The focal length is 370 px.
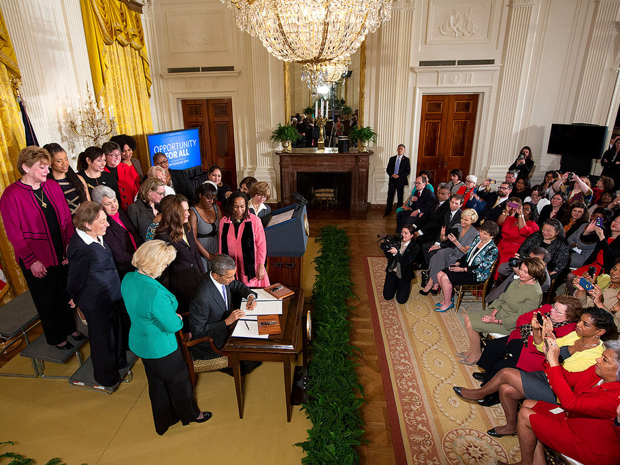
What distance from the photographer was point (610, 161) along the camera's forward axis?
312 inches

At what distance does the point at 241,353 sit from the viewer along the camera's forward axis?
9.18ft

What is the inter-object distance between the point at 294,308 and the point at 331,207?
647 centimetres

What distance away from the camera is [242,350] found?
2.77 m

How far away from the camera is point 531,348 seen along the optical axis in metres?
3.10

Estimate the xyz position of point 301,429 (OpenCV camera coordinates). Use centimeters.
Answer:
(-7, 166, 308)

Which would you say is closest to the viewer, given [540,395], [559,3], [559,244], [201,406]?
[540,395]

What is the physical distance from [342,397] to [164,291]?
181cm

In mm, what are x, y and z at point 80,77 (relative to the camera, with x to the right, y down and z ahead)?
(-3889, -2617, 6062)

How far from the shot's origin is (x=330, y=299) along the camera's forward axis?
4.71 metres

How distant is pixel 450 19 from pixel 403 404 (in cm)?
816

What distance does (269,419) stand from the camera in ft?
10.5

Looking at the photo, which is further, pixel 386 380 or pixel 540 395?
pixel 386 380

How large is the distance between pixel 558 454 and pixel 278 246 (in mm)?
2872

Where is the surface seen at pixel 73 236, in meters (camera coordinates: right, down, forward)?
(-1.92, 0.03, 2.91)

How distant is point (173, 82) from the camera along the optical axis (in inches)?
357

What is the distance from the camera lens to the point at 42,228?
3.61m

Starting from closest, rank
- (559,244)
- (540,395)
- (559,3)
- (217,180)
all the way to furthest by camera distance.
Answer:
(540,395) → (559,244) → (217,180) → (559,3)

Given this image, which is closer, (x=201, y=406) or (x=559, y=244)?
(x=201, y=406)

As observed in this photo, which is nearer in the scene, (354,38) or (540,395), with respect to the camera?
(540,395)

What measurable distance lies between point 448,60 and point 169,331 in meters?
8.48

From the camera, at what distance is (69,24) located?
227 inches

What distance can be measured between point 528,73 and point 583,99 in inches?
52.6
